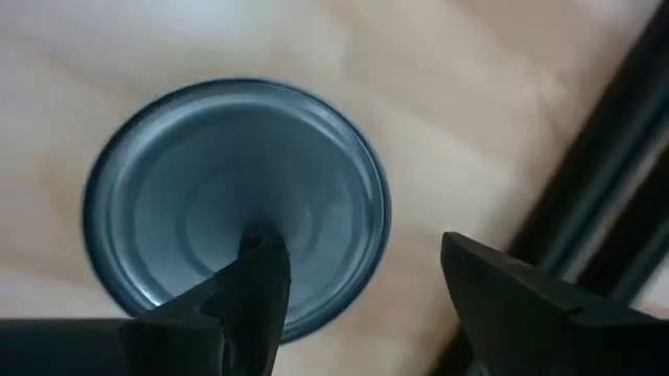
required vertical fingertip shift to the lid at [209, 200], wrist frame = 0.012 m up.
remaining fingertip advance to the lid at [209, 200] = 0.013 m.
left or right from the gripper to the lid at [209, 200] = Left.
